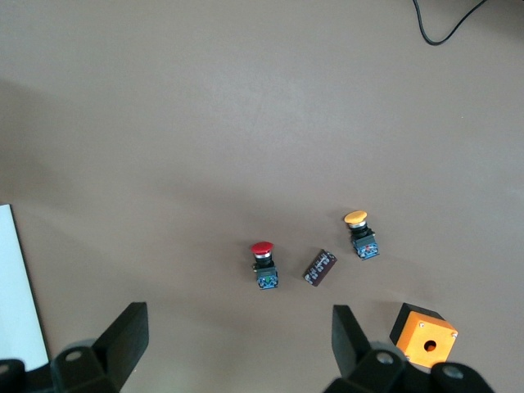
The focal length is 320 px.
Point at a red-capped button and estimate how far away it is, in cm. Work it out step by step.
Location: (263, 247)
Edge pixels: (251, 248), (272, 248)
Apparent span = 272 - 251 = 21 px
Real span ~ 3.6 cm
Distance from the camera = focal length * real span / apparent span = 320 * 3.6 / 21 = 54.9 cm
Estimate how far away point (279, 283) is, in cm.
58.1
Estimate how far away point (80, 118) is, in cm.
54.1
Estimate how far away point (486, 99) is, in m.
0.524
